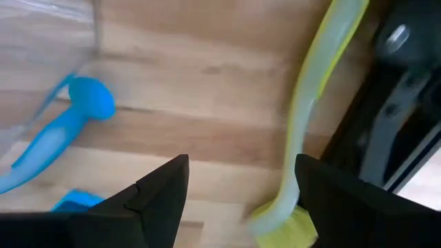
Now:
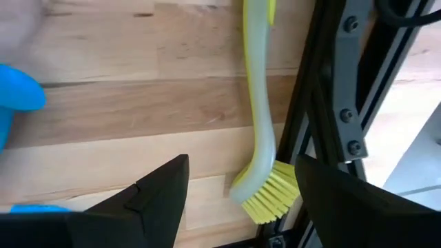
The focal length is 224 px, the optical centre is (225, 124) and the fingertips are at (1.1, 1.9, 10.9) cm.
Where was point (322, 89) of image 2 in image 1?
[354, 158]
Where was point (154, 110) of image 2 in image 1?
[198, 141]
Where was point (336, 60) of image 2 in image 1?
[372, 136]
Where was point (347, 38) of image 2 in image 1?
[386, 123]
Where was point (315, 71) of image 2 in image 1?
[351, 140]
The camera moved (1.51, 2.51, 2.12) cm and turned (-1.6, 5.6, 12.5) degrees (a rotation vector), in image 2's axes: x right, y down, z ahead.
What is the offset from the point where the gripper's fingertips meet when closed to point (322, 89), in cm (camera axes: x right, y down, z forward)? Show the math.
Match in image 1: (354, 158)
Lens distortion: small
With the camera's turn undone = (354, 158) rotated by (1.6, -5.6, -12.5) degrees = (330, 125)
Parallax in y = 125 − 89 = 36 px
Pixels from centre = 125 − 124 = 1 px
Depth = (focal length × move down − pixels from centre × move ahead) / parallax = (224 × 2.51 − 1 × 2.12) / 36 = (562.24 − 2.12) / 36 = 560.12 / 36 = 15.6 cm
Right of the camera = (x − centre x) × depth / focal length = (322 − 225) × 15.6 / 224 = 6.8 cm
Down from the camera = (y − centre y) × depth / focal length = (89 − 124) × 15.6 / 224 = -2.4 cm
From the fingertips = (right, down, depth) − fingertips = (6.8, -2.4, 15.6) − (1.1, 1.9, 10.9) = (5.7, -4.3, 4.7) cm
Is that point where the fingertips would close? no
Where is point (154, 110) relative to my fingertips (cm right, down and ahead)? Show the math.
Match in image 1: (198, 141)
Lens distortion: small
With the camera's turn undone = (198, 141) rotated by (1.6, -5.6, -12.5) degrees = (179, 143)
Parallax in y = 143 − 110 = 33 px
Pixels from centre = 143 − 124 = 19 px
Depth = (focal length × move down − pixels from centre × move ahead) / parallax = (224 × 2.51 − 19 × 2.12) / 33 = (562.24 − 40.28) / 33 = 521.96 / 33 = 15.8 cm
Right of the camera = (x − centre x) × depth / focal length = (154 − 225) × 15.8 / 224 = -5.0 cm
Down from the camera = (y − centre y) × depth / focal length = (110 − 124) × 15.8 / 224 = -1.0 cm
From the fingertips = (right, down, depth) − fingertips = (-5.0, -1.0, 15.8) − (1.1, 1.9, 10.9) = (-6.1, -2.9, 4.9) cm
Is that point where the fingertips would close? no
